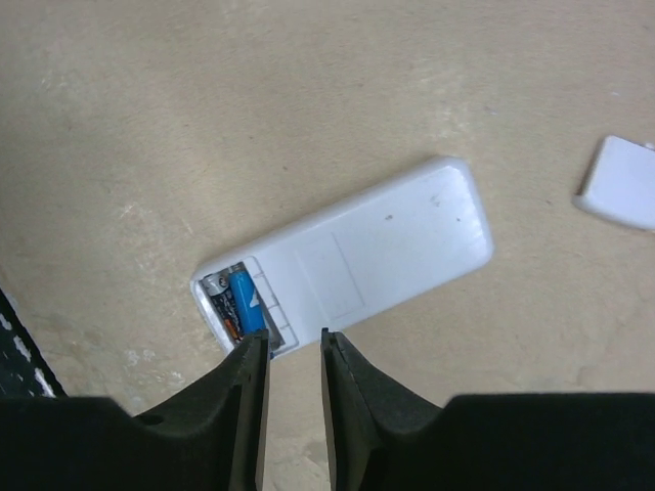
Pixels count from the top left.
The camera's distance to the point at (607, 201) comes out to 21.7 cm.
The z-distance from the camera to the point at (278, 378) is 22.6 cm.
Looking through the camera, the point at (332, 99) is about 19.3 cm away.
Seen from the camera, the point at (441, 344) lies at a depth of 23.4 cm.
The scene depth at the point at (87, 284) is 19.9 cm.
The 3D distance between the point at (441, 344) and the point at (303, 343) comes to 7.7 cm.
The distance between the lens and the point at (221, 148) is 19.2 cm.
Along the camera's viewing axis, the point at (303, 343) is 20.3 cm out.
